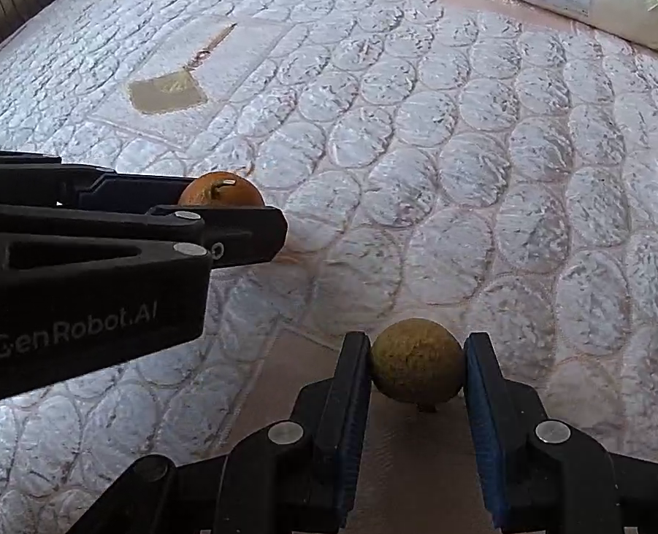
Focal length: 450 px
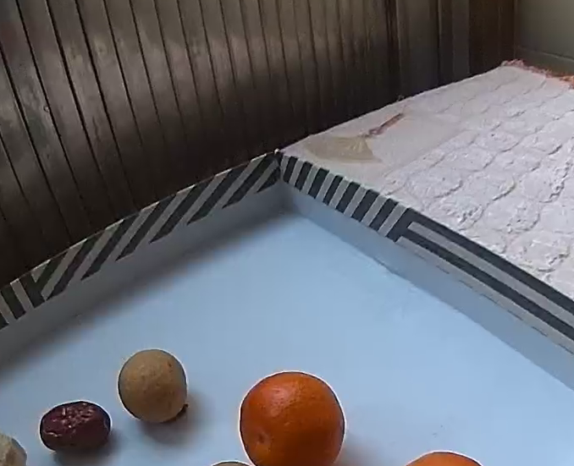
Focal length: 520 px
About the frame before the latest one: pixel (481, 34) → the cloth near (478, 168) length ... 127mm
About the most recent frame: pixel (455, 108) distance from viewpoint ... 441mm
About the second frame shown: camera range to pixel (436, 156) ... 353mm
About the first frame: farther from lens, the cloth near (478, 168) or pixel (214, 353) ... The cloth near (478, 168)
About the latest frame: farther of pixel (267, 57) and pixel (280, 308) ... Pixel (267, 57)
